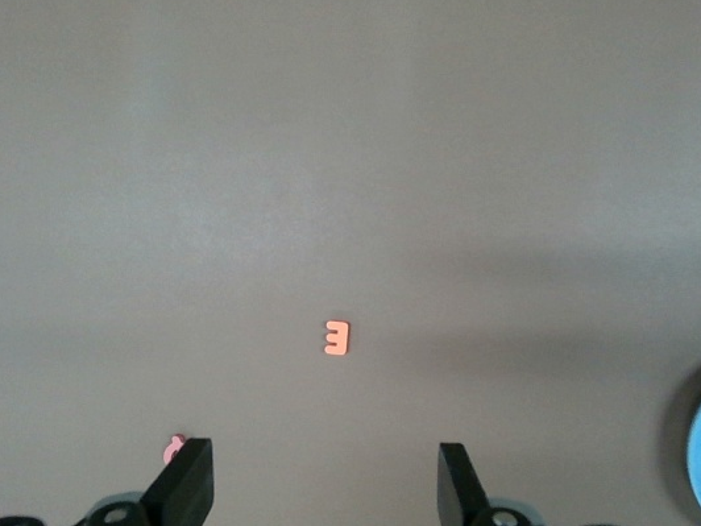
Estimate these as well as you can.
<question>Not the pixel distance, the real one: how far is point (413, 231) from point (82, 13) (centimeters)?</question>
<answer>~37.7 centimeters</answer>
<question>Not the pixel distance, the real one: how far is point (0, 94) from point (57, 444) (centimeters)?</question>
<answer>~35.3 centimeters</answer>
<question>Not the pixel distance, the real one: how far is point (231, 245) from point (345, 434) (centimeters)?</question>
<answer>~21.5 centimeters</answer>
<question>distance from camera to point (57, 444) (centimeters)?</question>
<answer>~51.6 centimeters</answer>
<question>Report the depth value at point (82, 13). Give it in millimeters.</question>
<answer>~496 millimeters</answer>
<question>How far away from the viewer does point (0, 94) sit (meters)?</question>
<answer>~0.505 meters</answer>
